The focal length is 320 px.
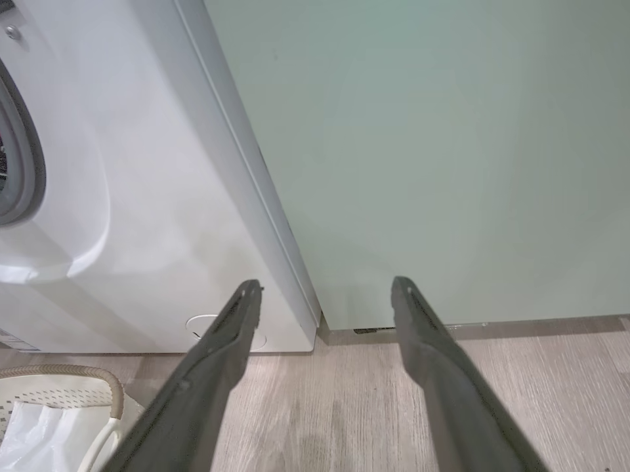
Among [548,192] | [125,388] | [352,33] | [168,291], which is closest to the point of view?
[352,33]

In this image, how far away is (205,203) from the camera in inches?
10.68

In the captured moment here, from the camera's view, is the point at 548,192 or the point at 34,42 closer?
the point at 34,42

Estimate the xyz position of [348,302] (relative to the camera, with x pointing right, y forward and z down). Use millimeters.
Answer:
(39, 372, 78)

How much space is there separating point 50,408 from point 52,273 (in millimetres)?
237

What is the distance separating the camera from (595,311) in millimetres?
350

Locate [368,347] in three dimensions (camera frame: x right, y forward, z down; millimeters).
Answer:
(82, 487, 171)

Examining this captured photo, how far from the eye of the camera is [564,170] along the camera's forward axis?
225 millimetres

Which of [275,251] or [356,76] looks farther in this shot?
[275,251]

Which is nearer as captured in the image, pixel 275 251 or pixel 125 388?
pixel 275 251

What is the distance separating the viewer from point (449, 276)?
0.324 m

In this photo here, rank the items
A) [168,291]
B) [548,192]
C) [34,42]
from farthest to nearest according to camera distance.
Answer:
1. [168,291]
2. [548,192]
3. [34,42]

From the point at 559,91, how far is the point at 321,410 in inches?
17.18

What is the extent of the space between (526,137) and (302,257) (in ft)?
0.688

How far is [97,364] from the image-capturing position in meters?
0.583

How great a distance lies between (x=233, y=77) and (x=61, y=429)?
56.4cm

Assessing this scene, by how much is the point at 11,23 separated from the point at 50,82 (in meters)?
0.038

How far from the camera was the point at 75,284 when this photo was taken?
39.6cm

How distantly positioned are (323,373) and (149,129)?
39.7 cm

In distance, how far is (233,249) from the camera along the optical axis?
313mm

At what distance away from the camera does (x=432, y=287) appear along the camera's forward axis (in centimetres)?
33.8

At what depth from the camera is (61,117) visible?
24.4 cm

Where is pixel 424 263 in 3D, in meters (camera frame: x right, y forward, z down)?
(0.108, 0.312, 0.028)
